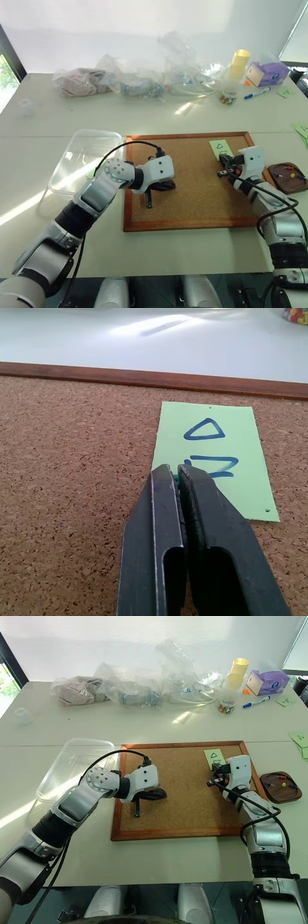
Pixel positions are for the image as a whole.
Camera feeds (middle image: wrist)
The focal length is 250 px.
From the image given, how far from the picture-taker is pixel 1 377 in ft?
0.651

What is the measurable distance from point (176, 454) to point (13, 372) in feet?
0.514

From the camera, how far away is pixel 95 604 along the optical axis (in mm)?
87

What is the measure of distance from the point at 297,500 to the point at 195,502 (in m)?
0.072

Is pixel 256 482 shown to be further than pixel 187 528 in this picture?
Yes

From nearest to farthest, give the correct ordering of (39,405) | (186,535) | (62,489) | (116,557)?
(186,535) → (116,557) → (62,489) → (39,405)

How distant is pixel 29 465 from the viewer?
13.1cm

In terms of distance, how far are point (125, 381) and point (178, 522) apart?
14.6 cm

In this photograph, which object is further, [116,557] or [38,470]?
[38,470]

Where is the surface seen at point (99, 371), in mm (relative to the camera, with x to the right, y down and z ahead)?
(-42, -70, 193)

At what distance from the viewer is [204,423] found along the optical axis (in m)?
0.155

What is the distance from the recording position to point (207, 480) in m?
0.081

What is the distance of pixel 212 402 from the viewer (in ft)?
0.562

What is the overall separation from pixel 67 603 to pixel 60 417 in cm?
11.2

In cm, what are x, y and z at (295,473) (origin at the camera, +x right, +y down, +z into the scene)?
(7.1, 0.6, 12.9)

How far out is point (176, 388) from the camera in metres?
0.182

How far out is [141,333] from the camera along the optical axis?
280 millimetres
